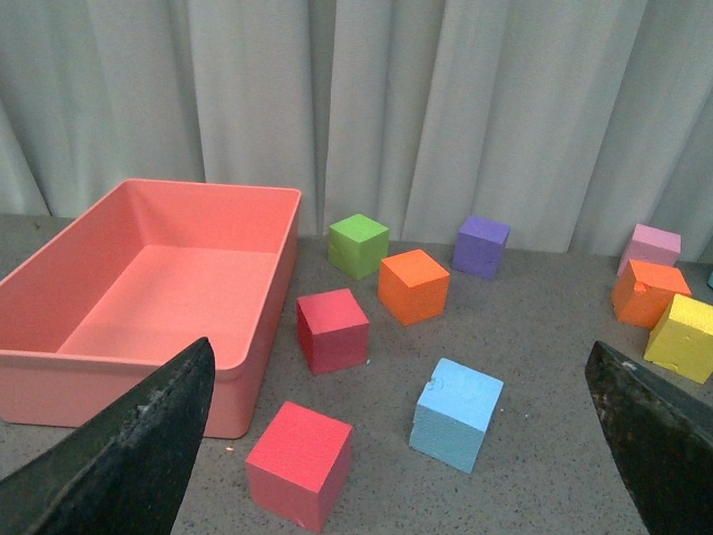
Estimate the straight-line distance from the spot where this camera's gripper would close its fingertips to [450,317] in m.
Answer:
0.47

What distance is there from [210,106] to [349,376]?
0.42 metres

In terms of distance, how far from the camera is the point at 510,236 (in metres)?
0.70

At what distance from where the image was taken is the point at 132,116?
0.61 m

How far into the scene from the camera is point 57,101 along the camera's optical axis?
63.6 centimetres

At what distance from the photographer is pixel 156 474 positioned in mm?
76

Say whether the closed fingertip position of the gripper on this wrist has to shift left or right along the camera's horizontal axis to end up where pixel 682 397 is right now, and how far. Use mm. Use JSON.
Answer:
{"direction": "right", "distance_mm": 48}

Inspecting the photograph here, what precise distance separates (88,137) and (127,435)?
2.408ft

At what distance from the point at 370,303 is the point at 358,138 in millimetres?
230

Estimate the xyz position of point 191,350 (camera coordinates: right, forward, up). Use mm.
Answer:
(-34, 91, -16)

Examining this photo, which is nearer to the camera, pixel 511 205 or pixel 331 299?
pixel 331 299

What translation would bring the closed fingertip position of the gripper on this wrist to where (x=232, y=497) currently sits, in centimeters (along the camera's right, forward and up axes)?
(-10.8, 24.7, -15.8)

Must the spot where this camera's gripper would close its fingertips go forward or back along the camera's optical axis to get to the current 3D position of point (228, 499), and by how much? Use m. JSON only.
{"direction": "forward", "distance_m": 0.245}

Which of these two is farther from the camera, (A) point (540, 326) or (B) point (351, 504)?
(A) point (540, 326)

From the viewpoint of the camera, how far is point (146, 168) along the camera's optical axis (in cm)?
65.7

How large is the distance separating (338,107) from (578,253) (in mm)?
443

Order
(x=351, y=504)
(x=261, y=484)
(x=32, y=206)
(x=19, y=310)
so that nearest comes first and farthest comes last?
(x=261, y=484)
(x=351, y=504)
(x=19, y=310)
(x=32, y=206)

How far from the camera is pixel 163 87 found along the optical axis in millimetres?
603

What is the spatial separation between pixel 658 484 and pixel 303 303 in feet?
1.32

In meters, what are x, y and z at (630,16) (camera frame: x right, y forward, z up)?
(0.324, 0.520, 0.304)

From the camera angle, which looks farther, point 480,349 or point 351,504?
point 480,349

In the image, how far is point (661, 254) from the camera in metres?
0.60

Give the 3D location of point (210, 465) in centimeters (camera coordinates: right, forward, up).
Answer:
(-12.2, 37.1, -16.0)

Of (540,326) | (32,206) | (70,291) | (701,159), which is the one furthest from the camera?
(32,206)

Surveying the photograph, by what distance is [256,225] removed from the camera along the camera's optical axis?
632 millimetres

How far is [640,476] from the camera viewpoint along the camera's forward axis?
0.08 meters

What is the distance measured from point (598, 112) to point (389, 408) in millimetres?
473
